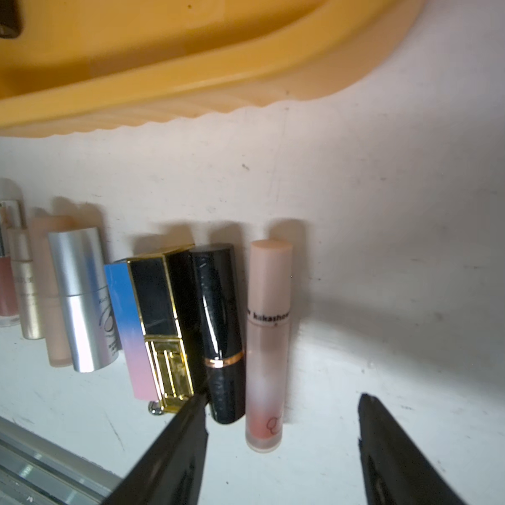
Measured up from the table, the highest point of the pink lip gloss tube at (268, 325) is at 0.7 in.
